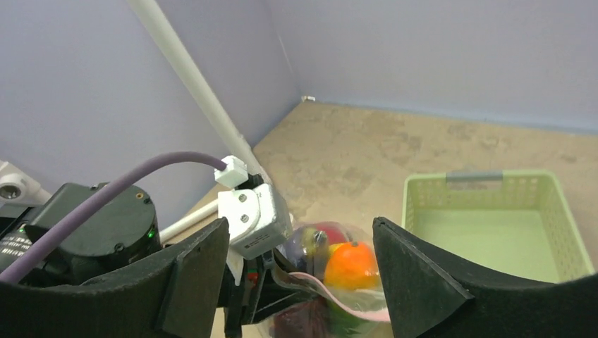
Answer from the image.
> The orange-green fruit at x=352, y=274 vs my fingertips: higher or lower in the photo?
lower
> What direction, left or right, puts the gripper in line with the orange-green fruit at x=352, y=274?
right
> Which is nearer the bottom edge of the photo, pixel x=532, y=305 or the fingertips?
pixel x=532, y=305
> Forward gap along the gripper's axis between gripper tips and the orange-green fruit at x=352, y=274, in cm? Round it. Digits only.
6
